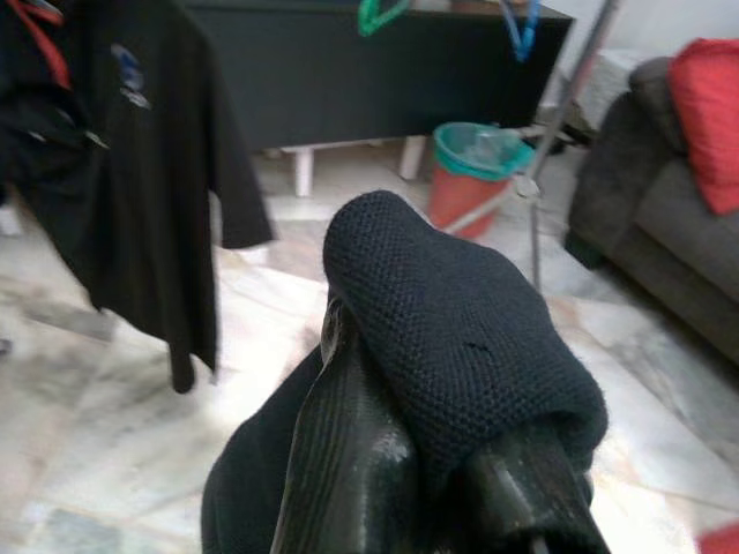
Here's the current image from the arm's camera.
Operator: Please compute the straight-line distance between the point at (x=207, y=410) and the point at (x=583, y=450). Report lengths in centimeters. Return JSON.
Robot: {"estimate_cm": 91.0}
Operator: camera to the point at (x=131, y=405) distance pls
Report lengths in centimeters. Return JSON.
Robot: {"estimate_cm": 86.9}
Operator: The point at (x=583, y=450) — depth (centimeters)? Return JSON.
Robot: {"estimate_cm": 7.0}
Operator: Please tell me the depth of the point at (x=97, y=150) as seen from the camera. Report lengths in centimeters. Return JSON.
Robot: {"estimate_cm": 52.8}
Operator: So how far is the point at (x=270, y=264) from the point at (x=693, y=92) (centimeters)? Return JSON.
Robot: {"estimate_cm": 100.9}
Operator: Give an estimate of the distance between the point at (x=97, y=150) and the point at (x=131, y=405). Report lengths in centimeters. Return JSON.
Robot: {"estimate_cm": 53.3}
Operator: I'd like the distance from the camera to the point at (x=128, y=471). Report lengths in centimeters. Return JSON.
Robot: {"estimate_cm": 79.1}
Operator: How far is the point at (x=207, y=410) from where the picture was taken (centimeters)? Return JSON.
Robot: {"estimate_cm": 88.1}
